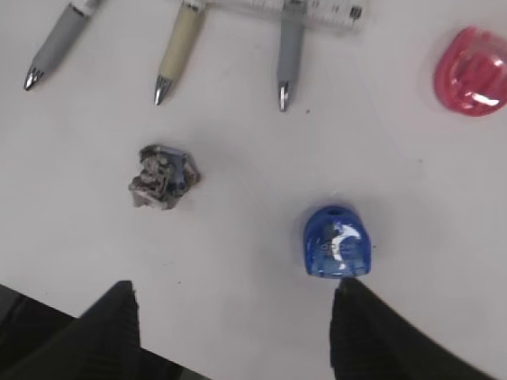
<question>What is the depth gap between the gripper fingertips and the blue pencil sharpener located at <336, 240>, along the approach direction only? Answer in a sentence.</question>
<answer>I'd say 11.3 cm.</answer>
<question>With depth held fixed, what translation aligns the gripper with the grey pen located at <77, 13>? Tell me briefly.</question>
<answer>7.8 cm to the left and 6.6 cm up.</answer>
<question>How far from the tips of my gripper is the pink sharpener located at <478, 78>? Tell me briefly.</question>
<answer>Around 17.4 cm to the pink sharpener located at <478, 78>.</answer>
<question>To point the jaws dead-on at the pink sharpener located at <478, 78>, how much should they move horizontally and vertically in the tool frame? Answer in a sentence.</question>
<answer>The sideways and vertical offset from the gripper's axis to the pink sharpener located at <478, 78> is 12.2 cm to the right and 3.7 cm up.</answer>
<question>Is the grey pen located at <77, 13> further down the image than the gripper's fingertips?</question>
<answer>No.</answer>
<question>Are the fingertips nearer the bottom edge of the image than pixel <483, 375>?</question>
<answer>No.</answer>
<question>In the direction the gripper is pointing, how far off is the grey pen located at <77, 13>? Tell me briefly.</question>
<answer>15.6 cm from the fingertips.</answer>
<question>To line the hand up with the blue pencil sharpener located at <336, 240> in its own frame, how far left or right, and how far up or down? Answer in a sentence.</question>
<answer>In the gripper's frame, pointing the fingers straight at the blue pencil sharpener located at <336, 240> calls for a shift of 5.9 cm to the right and 4.9 cm down.</answer>
